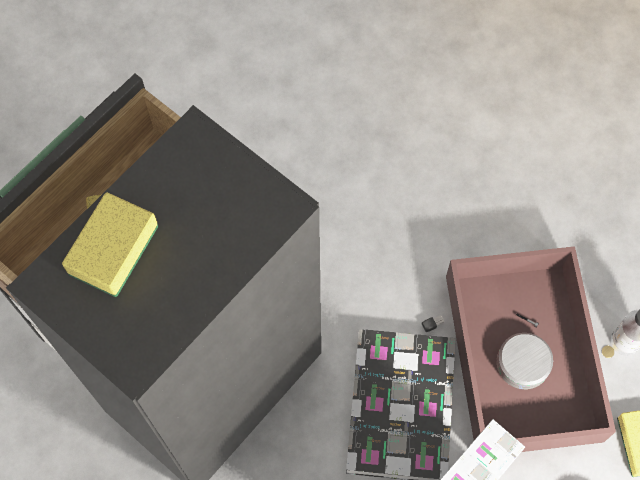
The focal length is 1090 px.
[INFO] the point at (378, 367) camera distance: 1.70 metres
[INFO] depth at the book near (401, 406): 1.68 metres
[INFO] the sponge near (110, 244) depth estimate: 1.16 metres
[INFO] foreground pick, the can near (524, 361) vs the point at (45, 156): the point at (45, 156)
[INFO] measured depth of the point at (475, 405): 1.63 metres
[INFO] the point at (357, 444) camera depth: 1.65 metres
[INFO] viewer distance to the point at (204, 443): 1.49 metres
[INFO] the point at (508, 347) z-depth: 1.70 metres
